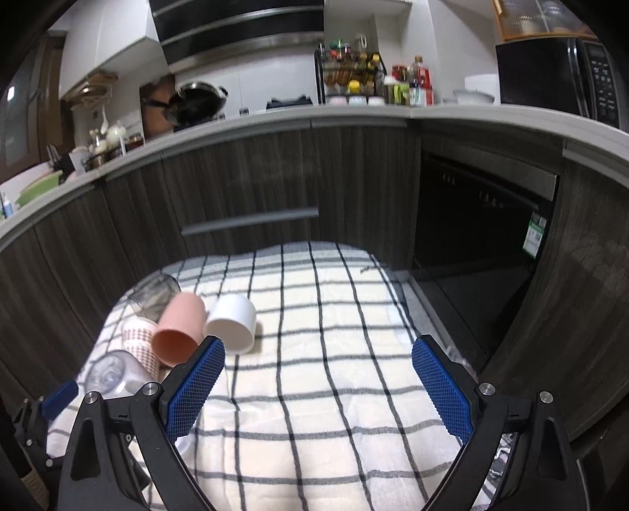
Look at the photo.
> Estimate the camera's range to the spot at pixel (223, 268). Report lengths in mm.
499mm
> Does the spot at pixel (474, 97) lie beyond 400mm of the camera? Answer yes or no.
yes
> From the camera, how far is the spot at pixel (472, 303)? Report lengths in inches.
24.5in
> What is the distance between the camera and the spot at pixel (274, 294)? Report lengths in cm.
41.1cm
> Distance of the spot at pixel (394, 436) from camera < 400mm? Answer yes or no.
yes
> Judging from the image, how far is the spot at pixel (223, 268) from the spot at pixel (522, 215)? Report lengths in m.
0.665m
